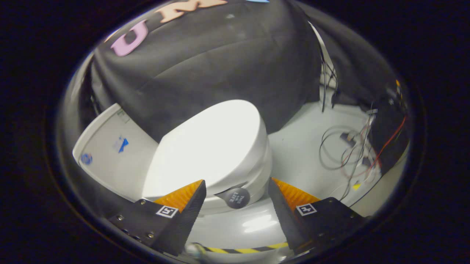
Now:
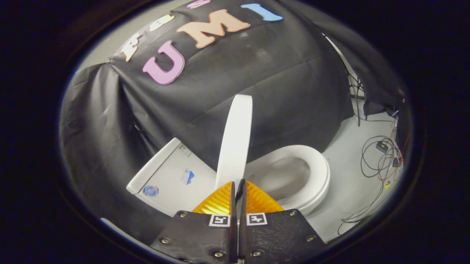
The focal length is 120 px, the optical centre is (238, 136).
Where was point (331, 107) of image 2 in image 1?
[291, 85]
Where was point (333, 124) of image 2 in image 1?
[291, 103]
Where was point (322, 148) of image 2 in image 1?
[278, 126]
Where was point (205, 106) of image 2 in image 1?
[152, 73]
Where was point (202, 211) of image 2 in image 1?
on the gripper
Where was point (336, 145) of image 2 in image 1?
[293, 126]
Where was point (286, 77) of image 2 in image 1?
[242, 47]
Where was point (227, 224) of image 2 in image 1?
on the gripper
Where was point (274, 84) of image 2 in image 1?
[226, 52]
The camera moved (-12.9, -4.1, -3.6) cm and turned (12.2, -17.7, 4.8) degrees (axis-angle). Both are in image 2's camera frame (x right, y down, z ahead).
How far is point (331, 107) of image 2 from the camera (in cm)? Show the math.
Same point in image 1: (291, 85)
Lens distortion: too large to triangulate
Depth by eye ≈ 58.3 cm
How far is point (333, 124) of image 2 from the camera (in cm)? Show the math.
Same point in image 1: (291, 103)
Lens distortion: too large to triangulate
Depth by eye ≈ 64.4 cm
